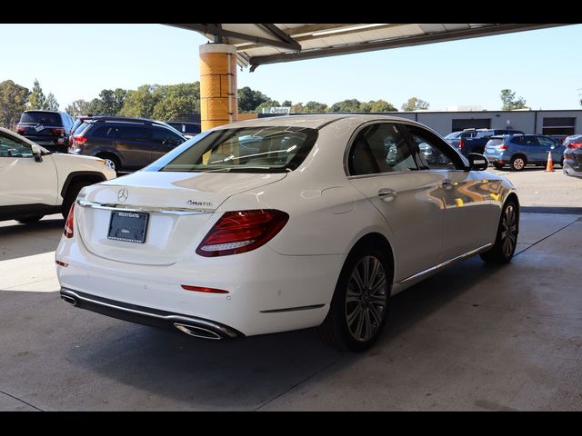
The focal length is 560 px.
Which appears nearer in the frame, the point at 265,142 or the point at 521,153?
the point at 265,142

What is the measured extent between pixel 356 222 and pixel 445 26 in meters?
11.0

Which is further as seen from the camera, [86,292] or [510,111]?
[510,111]

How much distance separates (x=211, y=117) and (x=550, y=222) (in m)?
8.45

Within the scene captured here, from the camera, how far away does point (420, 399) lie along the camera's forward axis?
311 centimetres

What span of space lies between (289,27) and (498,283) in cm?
1055

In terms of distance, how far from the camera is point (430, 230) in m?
4.44

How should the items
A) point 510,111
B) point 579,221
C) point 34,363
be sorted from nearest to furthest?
point 34,363
point 579,221
point 510,111

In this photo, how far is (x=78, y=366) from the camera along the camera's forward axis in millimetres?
3654

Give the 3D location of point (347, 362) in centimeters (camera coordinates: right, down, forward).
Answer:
(37, 95, 363)

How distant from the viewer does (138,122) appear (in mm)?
15805

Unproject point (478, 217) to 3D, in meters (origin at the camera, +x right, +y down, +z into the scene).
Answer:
(1.79, 0.00, 5.31)

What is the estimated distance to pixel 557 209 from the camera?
10711mm

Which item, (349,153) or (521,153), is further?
(521,153)

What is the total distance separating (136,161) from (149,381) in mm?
13136

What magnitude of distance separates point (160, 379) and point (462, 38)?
1267 cm

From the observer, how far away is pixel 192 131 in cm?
3038

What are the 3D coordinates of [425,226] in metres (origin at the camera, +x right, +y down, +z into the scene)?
(1.05, 0.07, 4.36)

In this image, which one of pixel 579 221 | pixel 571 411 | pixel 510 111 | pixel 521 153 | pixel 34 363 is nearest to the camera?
pixel 571 411

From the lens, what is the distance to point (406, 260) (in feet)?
13.6

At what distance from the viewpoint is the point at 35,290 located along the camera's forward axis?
5.46 meters

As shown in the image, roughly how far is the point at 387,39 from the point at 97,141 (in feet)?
27.3

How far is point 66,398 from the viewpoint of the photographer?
10.5 feet
